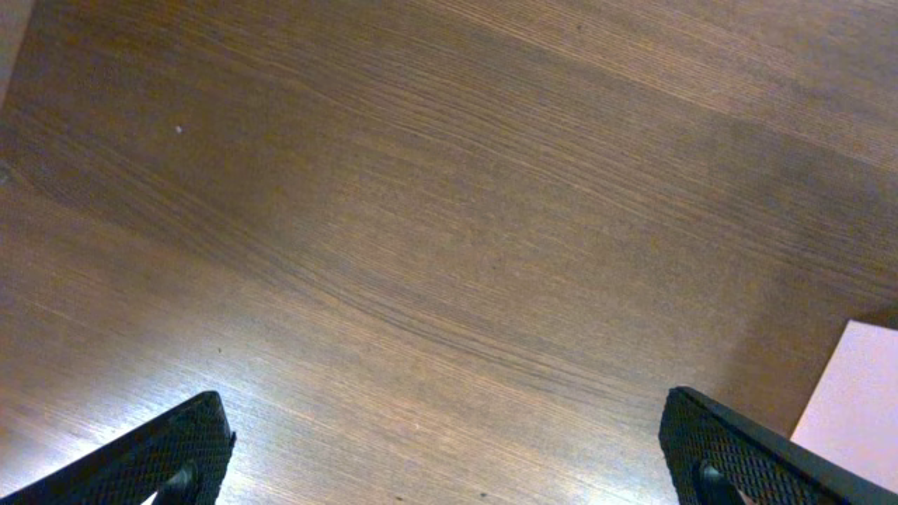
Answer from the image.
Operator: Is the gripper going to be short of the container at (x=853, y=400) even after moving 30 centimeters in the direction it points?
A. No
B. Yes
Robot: A. No
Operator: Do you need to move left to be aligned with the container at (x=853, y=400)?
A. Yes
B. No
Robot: B. No
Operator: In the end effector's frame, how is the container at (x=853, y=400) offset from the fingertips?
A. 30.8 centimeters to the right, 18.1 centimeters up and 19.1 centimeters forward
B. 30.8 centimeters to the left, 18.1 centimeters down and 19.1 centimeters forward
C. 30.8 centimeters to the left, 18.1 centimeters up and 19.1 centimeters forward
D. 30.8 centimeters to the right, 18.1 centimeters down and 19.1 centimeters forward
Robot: D. 30.8 centimeters to the right, 18.1 centimeters down and 19.1 centimeters forward
